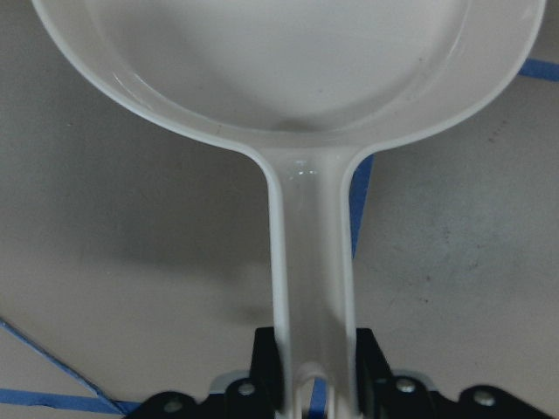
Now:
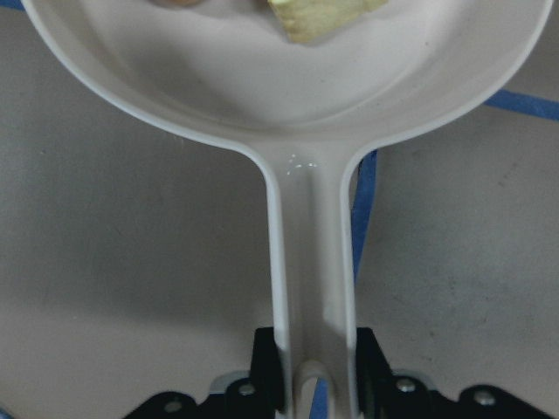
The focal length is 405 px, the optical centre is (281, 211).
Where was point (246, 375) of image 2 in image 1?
on the gripper
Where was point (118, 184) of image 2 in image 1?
[140, 151]
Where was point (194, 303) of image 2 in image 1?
[213, 257]
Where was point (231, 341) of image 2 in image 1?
[247, 290]
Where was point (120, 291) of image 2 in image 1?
[146, 249]
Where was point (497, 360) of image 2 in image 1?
[487, 301]
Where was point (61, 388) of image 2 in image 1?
[99, 335]
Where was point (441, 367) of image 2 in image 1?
[437, 309]
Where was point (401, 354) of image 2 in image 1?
[400, 298]
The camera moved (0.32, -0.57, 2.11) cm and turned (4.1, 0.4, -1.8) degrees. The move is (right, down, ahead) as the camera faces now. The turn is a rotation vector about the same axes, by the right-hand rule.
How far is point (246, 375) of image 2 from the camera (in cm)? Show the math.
Match in image 1: it moves with the camera, so can't triangulate
Depth by eye ≈ 12.1 cm
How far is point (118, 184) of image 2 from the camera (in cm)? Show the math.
Match in image 1: (140, 151)
Lens distortion: small
Corrected for the turn = (140, 151) rotated by (-4.1, -0.4, 1.8) degrees = (140, 176)
Disparity in x = 140 − 118 = 22 px
Pixels from centre = 140 − 281 = -141 px
Depth = (focal length × move right − pixels from centre × move ahead) / disparity = (405 × 0.32 − (-141) × 2.11) / 22 = (129.6 − (-297.51)) / 22 = 427.11 / 22 = 19.4 cm
